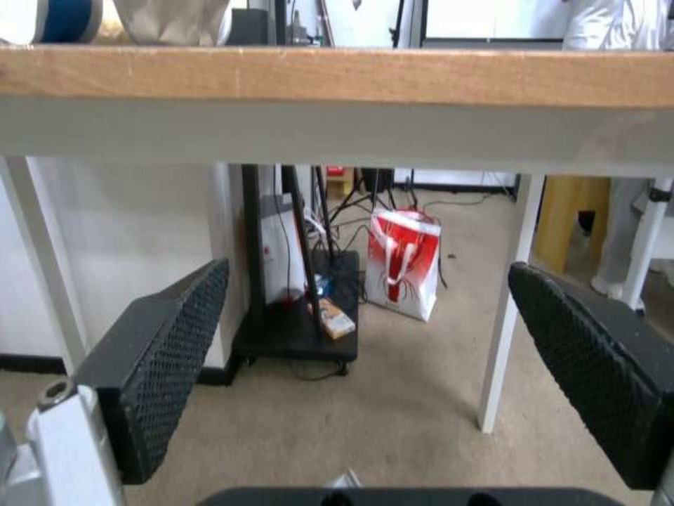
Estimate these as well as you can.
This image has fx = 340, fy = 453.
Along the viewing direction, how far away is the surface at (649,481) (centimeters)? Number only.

7.4

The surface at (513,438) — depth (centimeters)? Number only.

92.6

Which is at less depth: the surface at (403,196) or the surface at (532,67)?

surface at (532,67)

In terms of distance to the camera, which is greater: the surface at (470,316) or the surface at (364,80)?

surface at (470,316)

